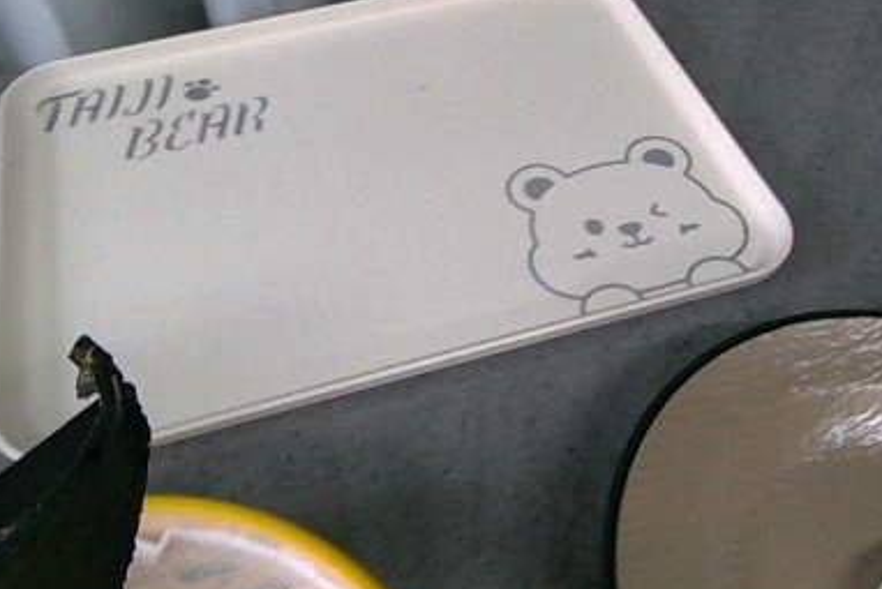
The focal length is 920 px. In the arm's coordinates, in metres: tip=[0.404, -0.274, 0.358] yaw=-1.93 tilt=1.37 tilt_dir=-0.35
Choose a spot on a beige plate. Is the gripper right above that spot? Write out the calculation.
Beige plate: at (774, 502)
Spot straight below the gripper: below the picture
Offset right in the picture ≈ 0.113 m
Offset up in the picture ≈ 0.126 m
Picture right, in the arm's axes = (cos(yaw), sin(yaw)) = (cos(-1.93), sin(-1.93)) = (-0.352, -0.936)
Picture up, in the arm's axes = (-sin(yaw), cos(yaw)) = (0.936, -0.352)
Move = offset right * picture right + offset up * picture up = 0.113 * (-0.352, -0.936) + 0.126 * (0.936, -0.352) = (0.078, -0.150) m
New position = tip + move = (0.404, -0.274) + (0.078, -0.150) = (0.482, -0.424) m
Distance to move = sqrt(0.078^2 + (-0.150)^2) = 0.169 m
Lined up (within 0.02 m)? 0.169 >= 0.02, so no
